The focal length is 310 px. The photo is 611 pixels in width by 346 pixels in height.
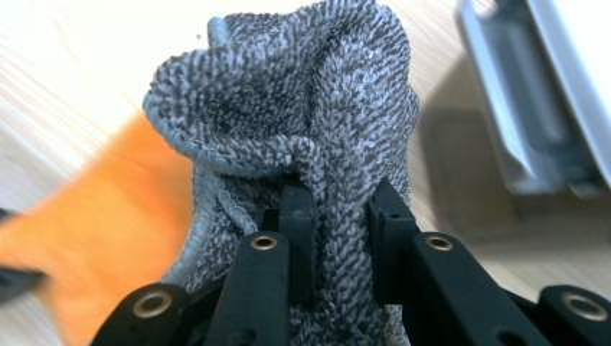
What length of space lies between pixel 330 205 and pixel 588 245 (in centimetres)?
26.6

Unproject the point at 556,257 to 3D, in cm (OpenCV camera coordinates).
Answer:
(18.6, 6.3, 22.9)

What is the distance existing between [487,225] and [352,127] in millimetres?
193

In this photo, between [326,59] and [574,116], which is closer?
[326,59]

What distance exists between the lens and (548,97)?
0.395ft

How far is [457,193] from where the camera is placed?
0.231 m

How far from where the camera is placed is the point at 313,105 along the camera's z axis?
0.295 ft

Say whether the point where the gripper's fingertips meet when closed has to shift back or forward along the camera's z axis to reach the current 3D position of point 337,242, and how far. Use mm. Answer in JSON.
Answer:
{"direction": "back", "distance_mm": 32}

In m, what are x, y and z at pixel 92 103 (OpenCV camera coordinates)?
(-0.137, -0.045, 0.202)

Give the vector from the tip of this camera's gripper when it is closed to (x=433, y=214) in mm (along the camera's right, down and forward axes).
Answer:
(82, 23, 109)

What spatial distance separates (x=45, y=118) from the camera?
0.630ft

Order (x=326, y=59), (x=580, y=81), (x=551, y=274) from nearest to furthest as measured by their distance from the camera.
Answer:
(x=326, y=59), (x=580, y=81), (x=551, y=274)

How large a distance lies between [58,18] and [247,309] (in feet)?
0.885

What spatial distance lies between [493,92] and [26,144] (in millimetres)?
247

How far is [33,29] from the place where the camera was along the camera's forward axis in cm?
21.2

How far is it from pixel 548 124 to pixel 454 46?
0.680ft

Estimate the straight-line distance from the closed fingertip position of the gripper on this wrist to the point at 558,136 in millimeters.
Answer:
89

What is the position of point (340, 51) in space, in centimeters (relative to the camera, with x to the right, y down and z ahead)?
(1.0, -3.4, 8.7)

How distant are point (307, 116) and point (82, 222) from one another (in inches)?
6.12

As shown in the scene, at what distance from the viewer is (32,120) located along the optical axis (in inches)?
7.49

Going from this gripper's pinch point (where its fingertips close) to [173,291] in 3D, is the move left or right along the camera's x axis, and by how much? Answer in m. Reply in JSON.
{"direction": "left", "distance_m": 0.034}

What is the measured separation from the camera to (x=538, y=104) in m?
0.122

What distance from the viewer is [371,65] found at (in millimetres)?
87

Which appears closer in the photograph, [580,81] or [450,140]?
[580,81]

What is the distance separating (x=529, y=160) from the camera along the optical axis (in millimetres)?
113

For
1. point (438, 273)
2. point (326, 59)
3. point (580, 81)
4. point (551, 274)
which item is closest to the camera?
point (438, 273)

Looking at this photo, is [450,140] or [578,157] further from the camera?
[450,140]
